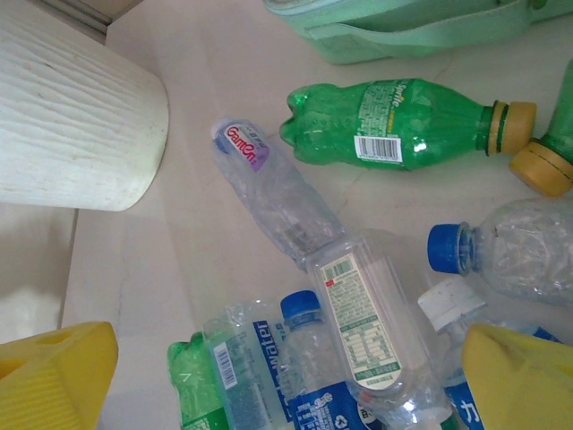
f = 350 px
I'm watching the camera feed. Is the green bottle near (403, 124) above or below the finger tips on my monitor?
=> Above.
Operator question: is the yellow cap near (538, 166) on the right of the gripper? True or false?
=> True.
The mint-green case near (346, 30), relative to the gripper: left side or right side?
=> right
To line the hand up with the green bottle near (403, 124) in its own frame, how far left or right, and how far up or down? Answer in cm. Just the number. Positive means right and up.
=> (6.8, 2.6)
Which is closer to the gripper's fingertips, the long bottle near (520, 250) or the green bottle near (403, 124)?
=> long bottle
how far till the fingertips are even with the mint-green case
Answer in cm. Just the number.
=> 20.9
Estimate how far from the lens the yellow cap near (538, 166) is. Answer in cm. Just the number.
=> 17.5
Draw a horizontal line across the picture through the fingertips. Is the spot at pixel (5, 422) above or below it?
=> Below.
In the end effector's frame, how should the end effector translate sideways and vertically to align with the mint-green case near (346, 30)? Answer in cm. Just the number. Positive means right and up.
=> (4.0, 7.7)
